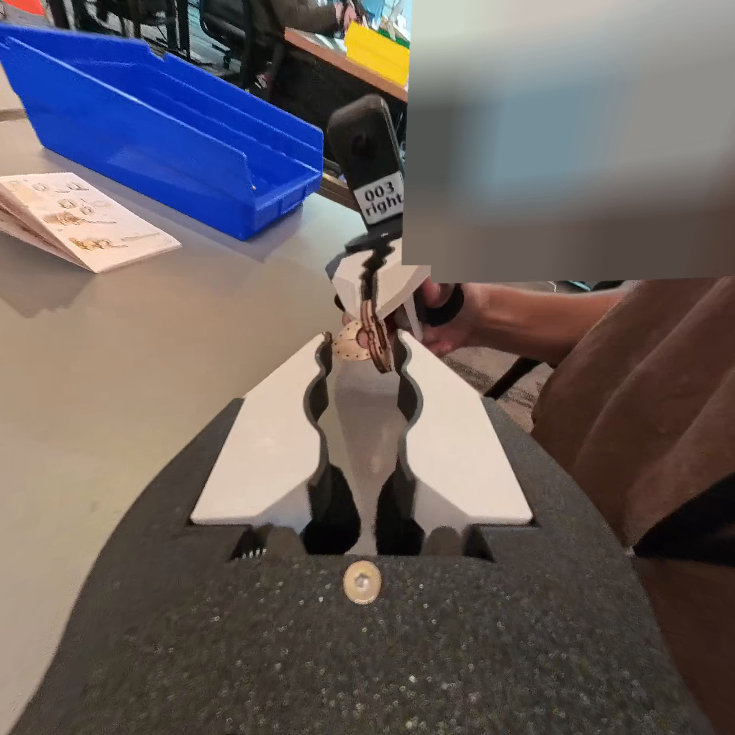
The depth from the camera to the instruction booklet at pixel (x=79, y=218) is 12 in.
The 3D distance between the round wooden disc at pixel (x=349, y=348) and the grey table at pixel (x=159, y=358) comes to 8 in.
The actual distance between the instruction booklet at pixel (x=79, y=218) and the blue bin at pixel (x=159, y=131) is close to 5 in.
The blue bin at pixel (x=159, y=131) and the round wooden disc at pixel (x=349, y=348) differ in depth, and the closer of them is the round wooden disc.
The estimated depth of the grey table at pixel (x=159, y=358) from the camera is 10 in.
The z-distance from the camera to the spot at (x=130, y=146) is 13 in.
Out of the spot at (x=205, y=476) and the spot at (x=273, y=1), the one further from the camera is the spot at (x=273, y=1).
